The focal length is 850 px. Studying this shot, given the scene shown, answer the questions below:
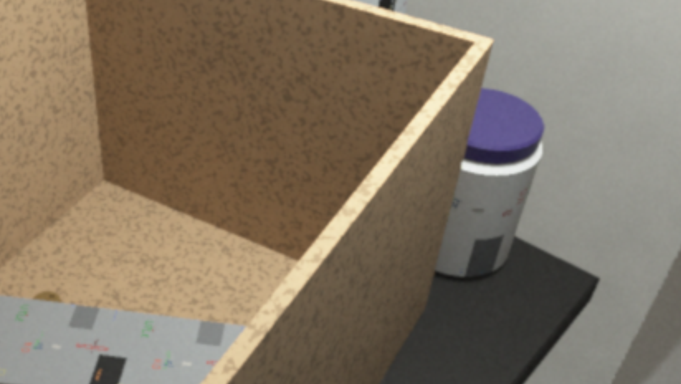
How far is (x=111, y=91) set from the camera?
0.652 m

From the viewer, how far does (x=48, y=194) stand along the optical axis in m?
0.646

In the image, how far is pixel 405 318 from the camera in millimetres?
580

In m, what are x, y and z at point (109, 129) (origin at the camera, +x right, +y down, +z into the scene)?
(-0.186, -0.051, 0.676)

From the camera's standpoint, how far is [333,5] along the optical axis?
1.731ft

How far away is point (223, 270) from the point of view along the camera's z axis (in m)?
0.644

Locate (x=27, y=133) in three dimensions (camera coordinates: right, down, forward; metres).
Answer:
(-0.227, -0.044, 0.598)

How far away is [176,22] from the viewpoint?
58.7 centimetres

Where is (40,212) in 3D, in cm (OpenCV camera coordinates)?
(-23.5, 1.5, 64.4)

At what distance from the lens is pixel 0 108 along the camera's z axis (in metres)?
0.563

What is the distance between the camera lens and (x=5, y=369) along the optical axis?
463 mm

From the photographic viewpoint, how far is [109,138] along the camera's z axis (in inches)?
26.83
